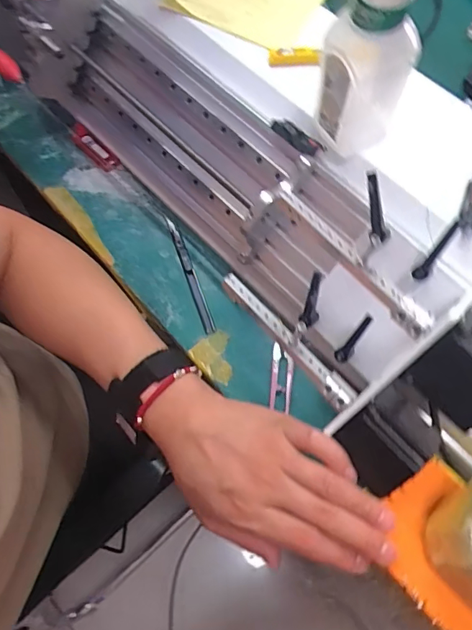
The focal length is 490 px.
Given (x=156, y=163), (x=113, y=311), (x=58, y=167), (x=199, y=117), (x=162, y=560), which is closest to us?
(x=113, y=311)

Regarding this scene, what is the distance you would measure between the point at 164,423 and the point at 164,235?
25.2 cm

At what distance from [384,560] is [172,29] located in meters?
0.528

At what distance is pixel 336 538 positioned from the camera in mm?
323

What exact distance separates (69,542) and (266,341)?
32.6 centimetres

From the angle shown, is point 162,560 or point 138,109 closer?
point 138,109

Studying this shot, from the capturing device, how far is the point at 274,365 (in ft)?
1.625

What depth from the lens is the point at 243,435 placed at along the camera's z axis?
1.186 feet

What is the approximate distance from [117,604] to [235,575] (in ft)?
0.854

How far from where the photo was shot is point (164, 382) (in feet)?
1.273

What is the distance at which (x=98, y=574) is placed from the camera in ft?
3.388

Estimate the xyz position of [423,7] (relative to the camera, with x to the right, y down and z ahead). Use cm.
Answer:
(26.8, -44.0, 69.4)

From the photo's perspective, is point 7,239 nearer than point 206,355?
Yes

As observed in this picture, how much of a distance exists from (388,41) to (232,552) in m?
1.080

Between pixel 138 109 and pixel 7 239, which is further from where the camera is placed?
pixel 138 109

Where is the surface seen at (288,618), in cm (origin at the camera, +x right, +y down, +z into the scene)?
(11.1, 64.3, 102.9)

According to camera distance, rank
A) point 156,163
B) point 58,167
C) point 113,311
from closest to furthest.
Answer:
point 113,311
point 156,163
point 58,167

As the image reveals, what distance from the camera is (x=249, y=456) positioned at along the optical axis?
1.152 feet

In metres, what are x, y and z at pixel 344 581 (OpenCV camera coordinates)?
(0.232, 0.568, 1.034)

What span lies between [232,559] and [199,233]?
0.862 meters

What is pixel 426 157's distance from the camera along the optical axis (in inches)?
19.71

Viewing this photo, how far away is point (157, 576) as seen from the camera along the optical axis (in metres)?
1.045

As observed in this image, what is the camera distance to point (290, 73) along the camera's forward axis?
489mm
